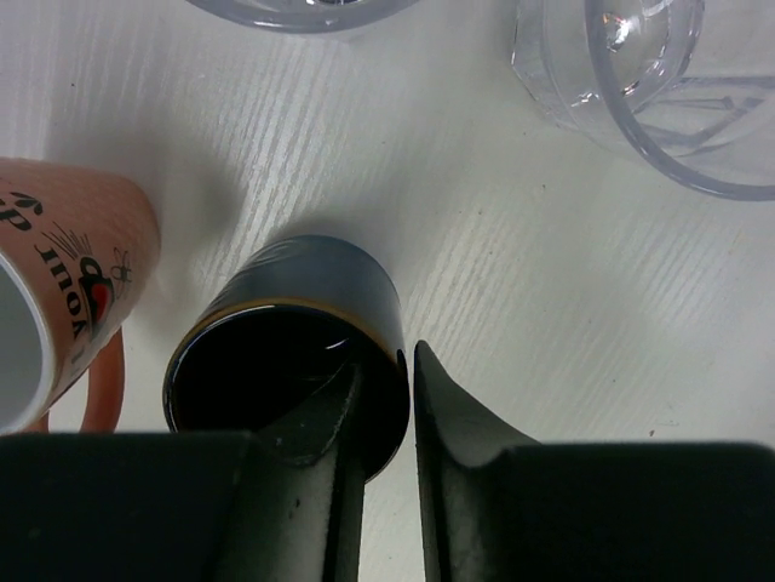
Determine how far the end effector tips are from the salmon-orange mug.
9.1 centimeters

